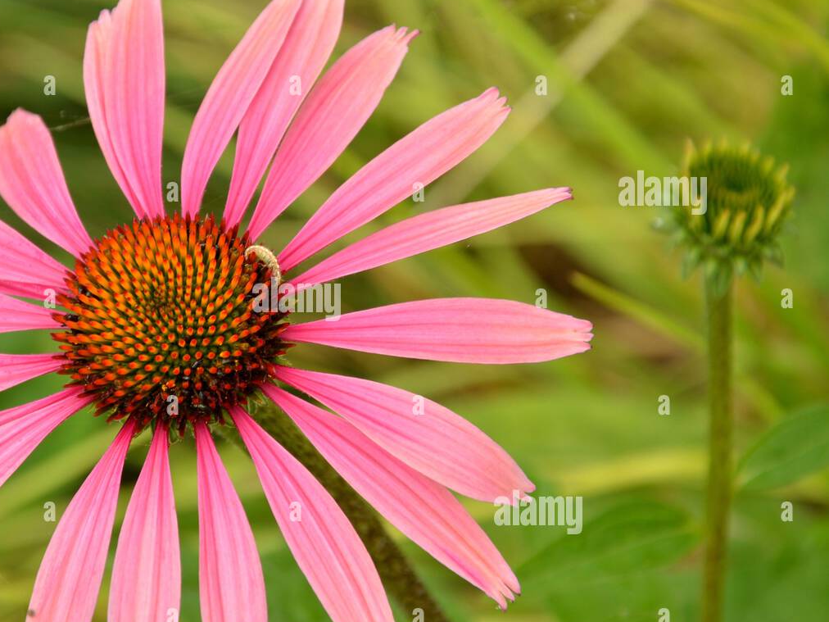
How wide does the hand have to open to take the pink petal at <453, 331>? Answer: 0.8 centimeters
If you measured the pink petal at <453, 331> with a tape, what would you get along its longest side? Answer: I'd put the pink petal at <453, 331> at 3.8 centimeters.
Looking at the green flower bud at <732, 211>, how wide is it? Answer: I'd say 2.0 centimeters.
